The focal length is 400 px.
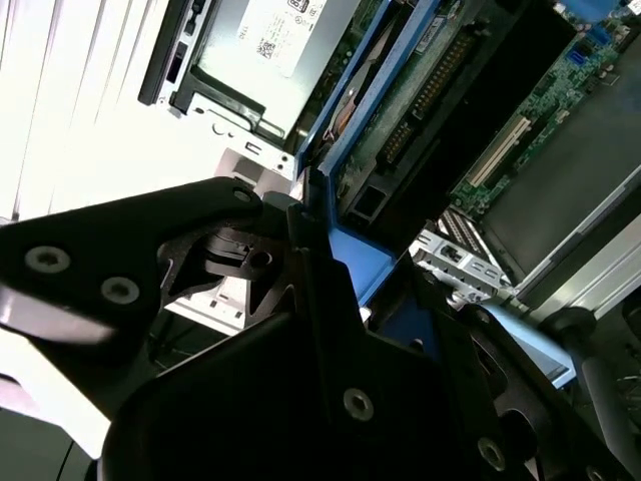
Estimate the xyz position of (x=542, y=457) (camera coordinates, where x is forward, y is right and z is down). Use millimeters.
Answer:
(92, 53, 52)

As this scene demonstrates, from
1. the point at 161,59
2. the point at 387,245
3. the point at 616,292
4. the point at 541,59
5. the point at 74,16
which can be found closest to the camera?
the point at 541,59

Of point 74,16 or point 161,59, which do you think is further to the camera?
point 74,16

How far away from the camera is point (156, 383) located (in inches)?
2.46

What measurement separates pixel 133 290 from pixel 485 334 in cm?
9.7

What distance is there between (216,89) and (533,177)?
1.095ft

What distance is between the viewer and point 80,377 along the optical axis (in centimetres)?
6.3

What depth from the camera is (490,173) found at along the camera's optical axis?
44.0 centimetres

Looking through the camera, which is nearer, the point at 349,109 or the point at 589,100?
the point at 349,109

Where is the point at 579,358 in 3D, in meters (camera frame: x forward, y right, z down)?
(0.538, 0.357, 0.164)

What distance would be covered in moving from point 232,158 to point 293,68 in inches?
8.23

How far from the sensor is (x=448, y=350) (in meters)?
0.092

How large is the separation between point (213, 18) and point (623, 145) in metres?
0.325

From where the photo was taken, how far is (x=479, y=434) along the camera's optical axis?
73 mm

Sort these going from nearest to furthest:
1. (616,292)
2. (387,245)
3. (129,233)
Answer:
(129,233)
(387,245)
(616,292)

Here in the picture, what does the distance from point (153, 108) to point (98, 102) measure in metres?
0.220

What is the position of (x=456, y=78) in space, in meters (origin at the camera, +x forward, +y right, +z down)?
(0.111, 0.039, -0.045)

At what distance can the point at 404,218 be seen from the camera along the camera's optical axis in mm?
130

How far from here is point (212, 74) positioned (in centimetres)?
26.7

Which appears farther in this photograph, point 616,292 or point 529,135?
point 616,292

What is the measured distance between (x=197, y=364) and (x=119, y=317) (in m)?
0.015

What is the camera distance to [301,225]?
11.3cm

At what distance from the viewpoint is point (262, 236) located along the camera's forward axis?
0.108m
